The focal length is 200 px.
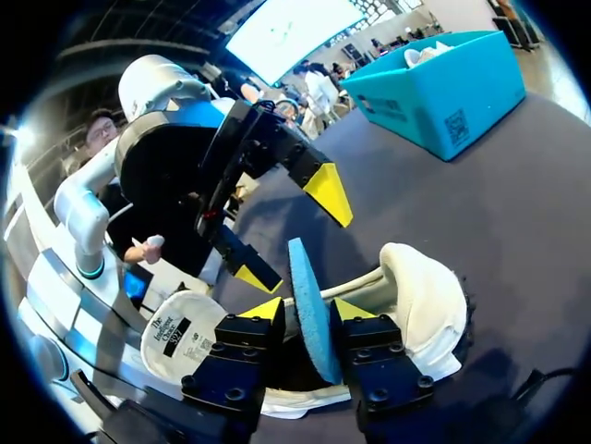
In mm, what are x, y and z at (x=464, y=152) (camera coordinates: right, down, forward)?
(228, -110, 199)

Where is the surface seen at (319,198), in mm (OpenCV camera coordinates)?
(6, -17, 113)

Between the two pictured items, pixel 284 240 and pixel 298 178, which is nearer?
pixel 298 178

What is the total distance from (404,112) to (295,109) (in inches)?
117.51

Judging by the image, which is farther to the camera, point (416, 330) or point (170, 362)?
point (170, 362)

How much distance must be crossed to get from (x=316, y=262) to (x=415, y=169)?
210 mm

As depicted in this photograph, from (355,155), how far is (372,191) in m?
0.152

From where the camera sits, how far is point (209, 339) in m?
0.117

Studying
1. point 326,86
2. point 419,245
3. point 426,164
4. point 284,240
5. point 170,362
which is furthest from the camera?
point 326,86

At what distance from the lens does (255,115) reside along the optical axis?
0.345 ft

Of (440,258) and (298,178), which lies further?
(440,258)

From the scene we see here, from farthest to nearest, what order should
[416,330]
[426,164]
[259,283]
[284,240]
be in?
[284,240], [426,164], [259,283], [416,330]

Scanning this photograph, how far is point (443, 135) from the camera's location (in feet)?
0.624

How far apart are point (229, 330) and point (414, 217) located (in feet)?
0.741

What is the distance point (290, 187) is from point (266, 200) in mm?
130

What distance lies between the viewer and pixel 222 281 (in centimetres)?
51.4

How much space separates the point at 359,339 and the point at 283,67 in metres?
1.796

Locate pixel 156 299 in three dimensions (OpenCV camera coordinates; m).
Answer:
(-2.248, 1.060, 2.080)

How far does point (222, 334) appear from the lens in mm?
70

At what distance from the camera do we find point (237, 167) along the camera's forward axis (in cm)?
14.6

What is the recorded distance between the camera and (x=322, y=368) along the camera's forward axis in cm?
6.5

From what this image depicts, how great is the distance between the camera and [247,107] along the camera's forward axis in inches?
4.10

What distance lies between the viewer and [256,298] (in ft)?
1.132
